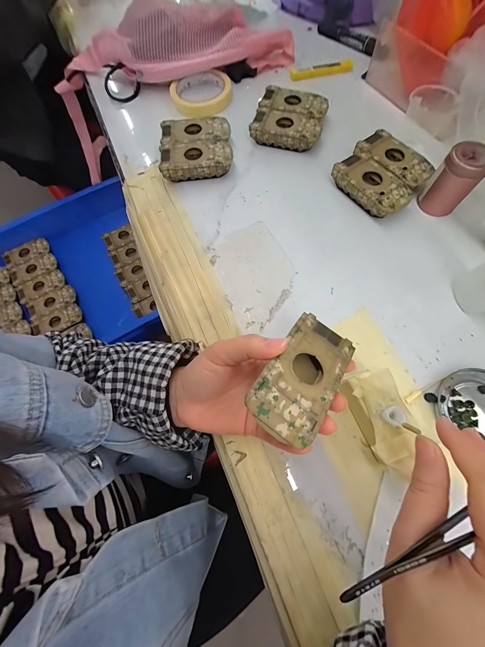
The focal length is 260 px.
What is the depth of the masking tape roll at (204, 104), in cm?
41.7
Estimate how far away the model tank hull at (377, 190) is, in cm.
33.0
